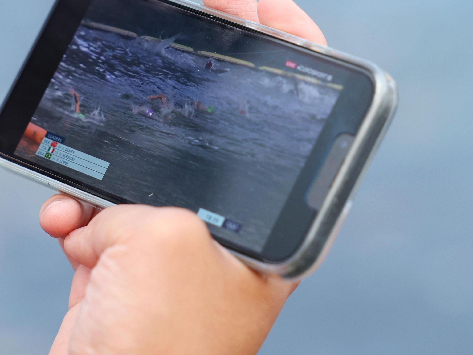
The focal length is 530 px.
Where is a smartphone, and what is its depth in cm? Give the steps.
Location: (194, 118)
Endpoints: (21, 68), (367, 165)
Apparent span = √((367 − 21)² + (165 − 68)²) = 359 px
Physical span ≈ 14.1 cm
Distance = focal length × physical span ÷ apparent span = 530 × 14.1 ÷ 359 = 20.8 cm
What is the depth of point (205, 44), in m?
0.21
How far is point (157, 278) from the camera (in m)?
0.17
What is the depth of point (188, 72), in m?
0.21
